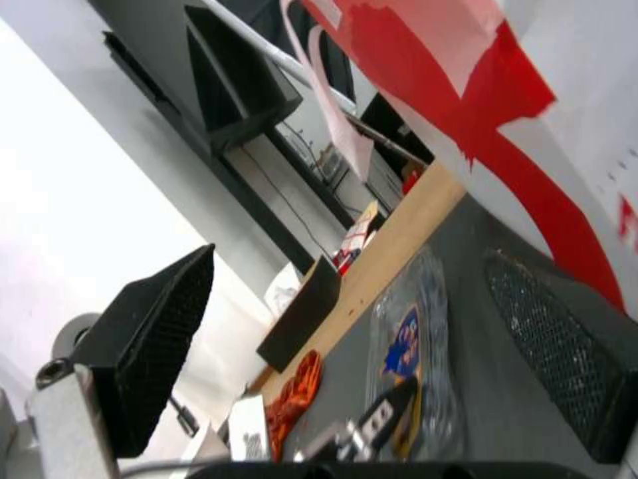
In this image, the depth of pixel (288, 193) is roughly one hundred thirty-four centimetres.
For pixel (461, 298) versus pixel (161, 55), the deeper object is pixel (161, 55).
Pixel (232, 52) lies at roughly one hundred twenty-one centimetres from the camera.
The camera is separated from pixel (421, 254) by fifty centimetres.
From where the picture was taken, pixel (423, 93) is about twenty centimetres away.
